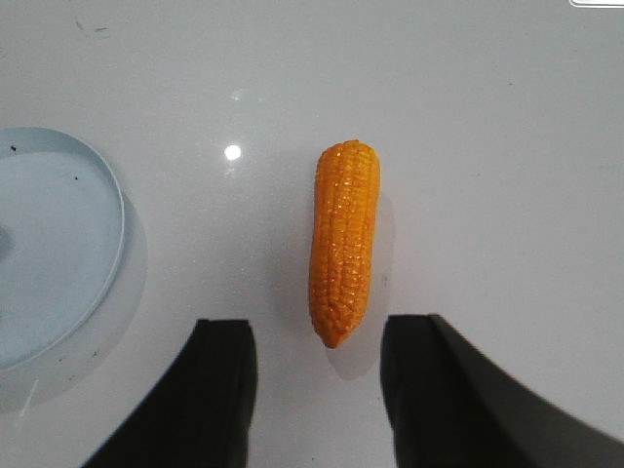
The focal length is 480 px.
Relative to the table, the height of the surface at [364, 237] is 4.1 centimetres.
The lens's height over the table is 32.3 centimetres.
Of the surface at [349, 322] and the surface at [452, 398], the surface at [452, 398] is higher.
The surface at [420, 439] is 23.5 centimetres above the table.
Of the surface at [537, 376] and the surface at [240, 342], the surface at [240, 342] is higher.
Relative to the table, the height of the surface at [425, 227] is 0.0 centimetres.
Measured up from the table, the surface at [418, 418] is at 23.2 centimetres.
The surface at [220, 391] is 23.2 centimetres above the table.
